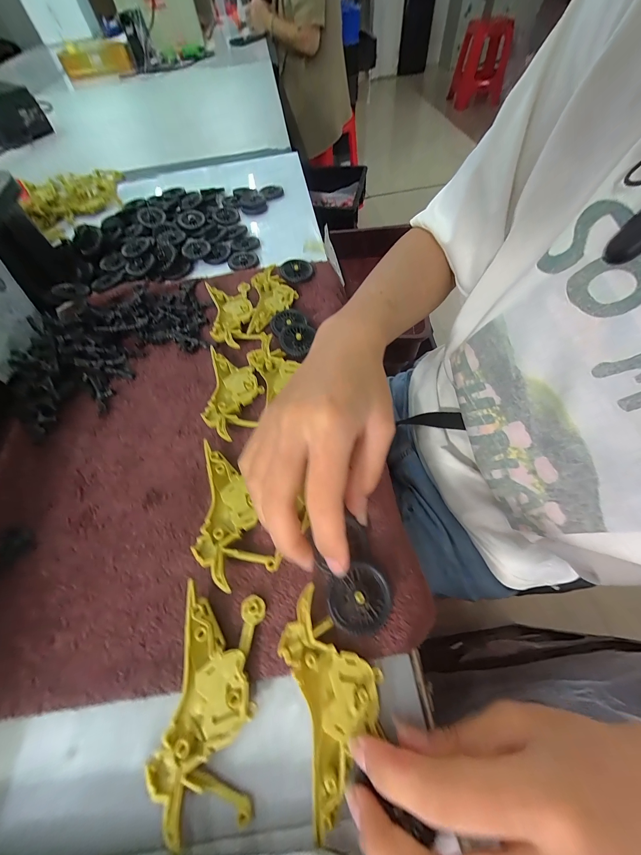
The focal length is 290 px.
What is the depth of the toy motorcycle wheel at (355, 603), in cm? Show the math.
Edges: (360, 561), (360, 636)
True span ≈ 4.4 cm
Span in pixels = 636 - 561 = 75 px
Distance = focal length * true span / span in pixels = 290 * 4.4 / 75 = 17.0 cm
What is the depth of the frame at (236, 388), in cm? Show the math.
Edges: (211, 345), (229, 442)
True span ≈ 8.7 cm
Span in pixels = sqrt((229 - 211)^2 + (442 - 345)^2) = 99 px
Distance = focal length * true span / span in pixels = 290 * 8.7 / 99 = 25.5 cm
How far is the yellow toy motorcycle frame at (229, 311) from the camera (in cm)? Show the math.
Edges: (206, 282), (239, 348)
True span ≈ 7.9 cm
Span in pixels = sqrt((239 - 206)^2 + (348 - 282)^2) = 74 px
Distance = focal length * true span / span in pixels = 290 * 7.9 / 74 = 31.0 cm
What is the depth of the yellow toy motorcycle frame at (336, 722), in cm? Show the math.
Edges: (308, 584), (319, 844)
True span ≈ 14.0 cm
Span in pixels = sqrt((319 - 308)^2 + (844 - 584)^2) = 260 px
Distance = focal length * true span / span in pixels = 290 * 14.0 / 260 = 15.6 cm
